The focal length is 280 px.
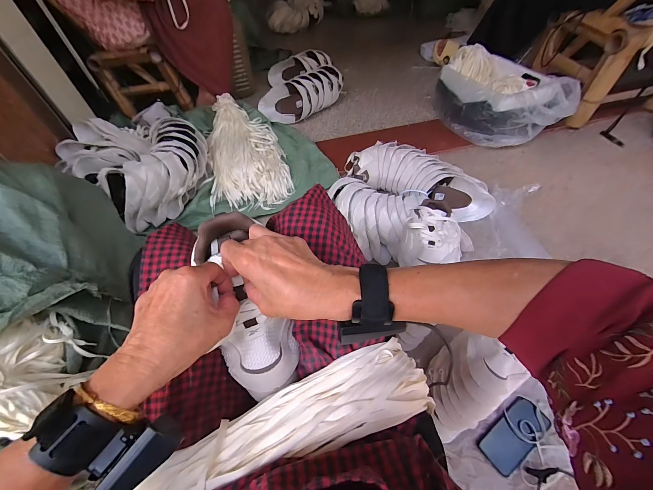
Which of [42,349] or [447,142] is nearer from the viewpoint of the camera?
[42,349]

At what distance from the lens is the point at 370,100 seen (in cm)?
130.5

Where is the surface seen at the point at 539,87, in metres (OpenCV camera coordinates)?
(0.729, -0.540, 0.969)

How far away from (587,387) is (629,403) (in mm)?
23

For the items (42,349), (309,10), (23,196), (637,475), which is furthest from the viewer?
(309,10)

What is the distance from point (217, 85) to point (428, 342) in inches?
47.48

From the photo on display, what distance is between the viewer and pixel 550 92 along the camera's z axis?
3.100ft

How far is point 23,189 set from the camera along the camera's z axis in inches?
21.26

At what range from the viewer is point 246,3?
1.638 m

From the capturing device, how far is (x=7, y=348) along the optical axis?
1.460 ft

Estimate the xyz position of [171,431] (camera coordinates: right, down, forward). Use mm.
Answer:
(-128, 154, 235)

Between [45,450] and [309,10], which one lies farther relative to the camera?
[309,10]

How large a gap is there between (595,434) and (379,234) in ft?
2.148

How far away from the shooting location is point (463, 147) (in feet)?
3.377

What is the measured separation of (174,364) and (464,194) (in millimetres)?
856

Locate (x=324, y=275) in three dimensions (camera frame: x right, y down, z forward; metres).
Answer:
(-0.002, 0.028, 0.260)

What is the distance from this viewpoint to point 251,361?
1.065ft

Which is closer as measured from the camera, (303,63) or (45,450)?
(45,450)

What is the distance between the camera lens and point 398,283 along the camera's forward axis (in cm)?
24.4

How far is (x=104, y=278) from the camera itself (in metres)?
0.545

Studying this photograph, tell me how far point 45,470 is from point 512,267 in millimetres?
354

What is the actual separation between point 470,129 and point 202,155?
94.9 centimetres

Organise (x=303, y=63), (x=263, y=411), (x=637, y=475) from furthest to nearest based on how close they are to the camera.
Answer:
(x=303, y=63), (x=263, y=411), (x=637, y=475)
